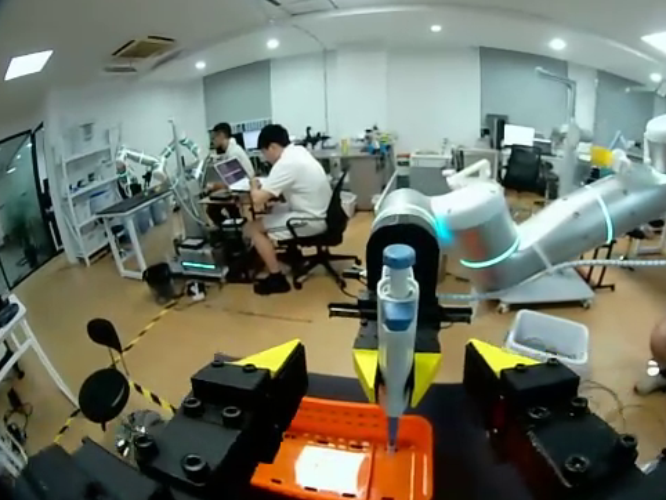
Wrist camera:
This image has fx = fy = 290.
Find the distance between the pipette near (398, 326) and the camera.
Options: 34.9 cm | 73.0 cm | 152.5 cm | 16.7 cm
16.7 cm

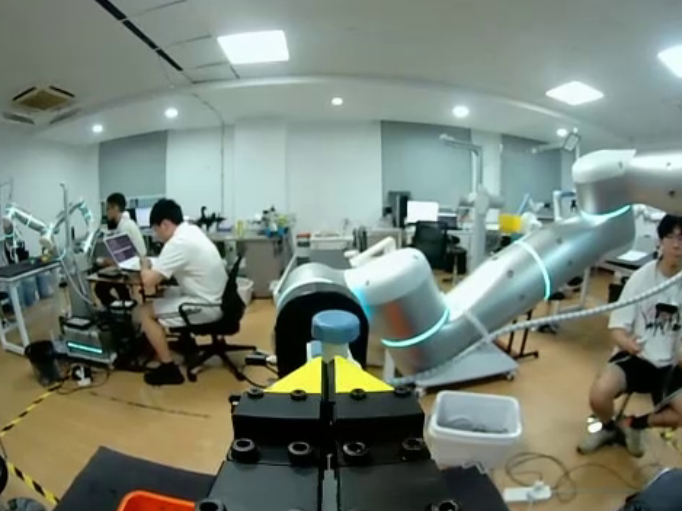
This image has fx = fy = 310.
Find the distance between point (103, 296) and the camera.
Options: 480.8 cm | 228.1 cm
228.1 cm

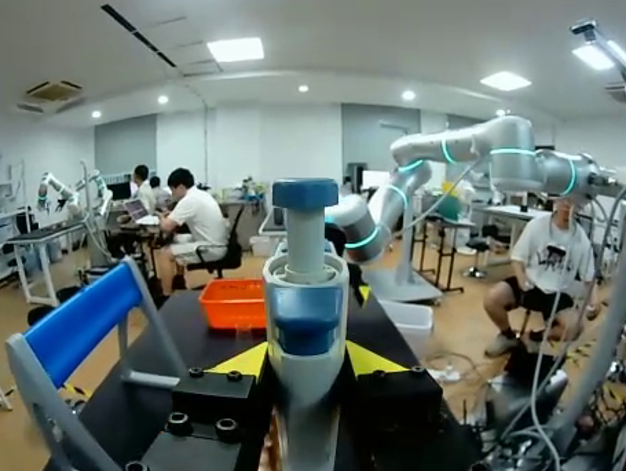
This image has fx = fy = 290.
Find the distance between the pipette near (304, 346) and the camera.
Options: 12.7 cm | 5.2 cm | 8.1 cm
8.1 cm

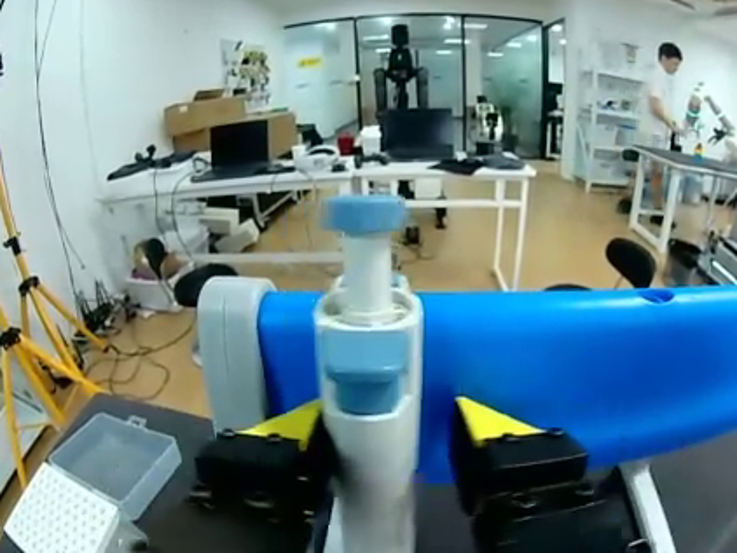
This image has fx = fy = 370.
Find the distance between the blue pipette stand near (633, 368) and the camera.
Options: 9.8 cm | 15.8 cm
9.8 cm

